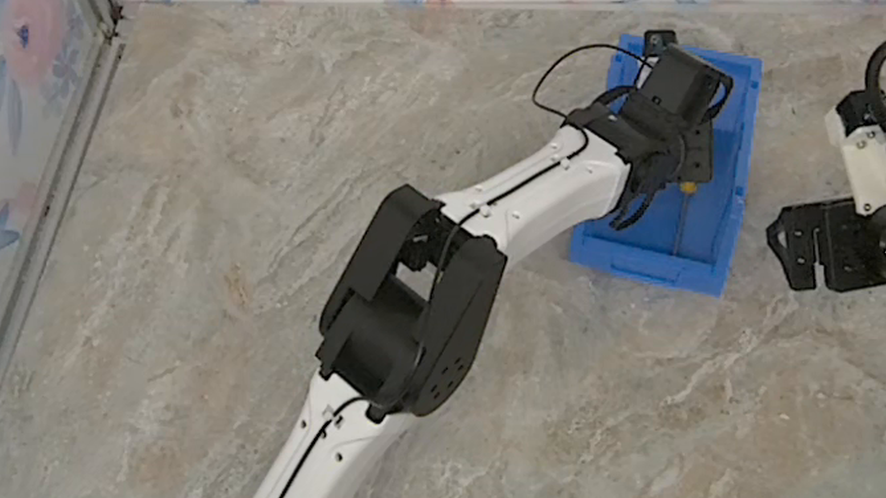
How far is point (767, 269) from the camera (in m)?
1.00
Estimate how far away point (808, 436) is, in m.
0.89
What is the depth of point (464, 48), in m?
1.19
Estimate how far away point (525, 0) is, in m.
1.25
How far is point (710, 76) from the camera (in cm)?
84.7
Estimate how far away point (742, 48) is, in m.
1.19
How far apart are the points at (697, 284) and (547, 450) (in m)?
0.21
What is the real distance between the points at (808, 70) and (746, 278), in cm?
29.9
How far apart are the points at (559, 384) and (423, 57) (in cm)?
43.6
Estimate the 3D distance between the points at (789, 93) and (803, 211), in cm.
42.1
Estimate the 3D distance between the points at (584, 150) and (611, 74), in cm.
28.5
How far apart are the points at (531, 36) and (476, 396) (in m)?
0.46
